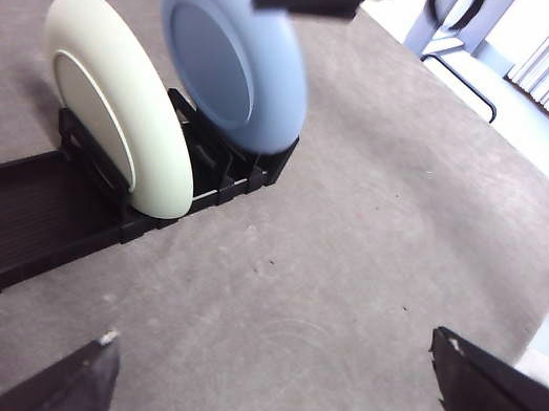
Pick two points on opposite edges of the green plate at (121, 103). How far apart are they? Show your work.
Actual size ≈ 18.2 cm
Opposite edges: (53, 2), (188, 205)
Apparent size = sqrt((188 - 53)^2 + (205 - 2)^2) = 244 px
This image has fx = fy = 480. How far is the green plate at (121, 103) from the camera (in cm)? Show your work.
Distance = focal length * actual size / apparent size = 480 * 18.2 / 244 = 35.8 cm
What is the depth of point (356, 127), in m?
0.737
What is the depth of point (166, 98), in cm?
32.8
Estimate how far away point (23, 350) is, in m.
0.368
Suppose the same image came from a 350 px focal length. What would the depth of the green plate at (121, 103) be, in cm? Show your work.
Distance = focal length * actual size / apparent size = 350 * 18.2 / 244 = 26.1 cm
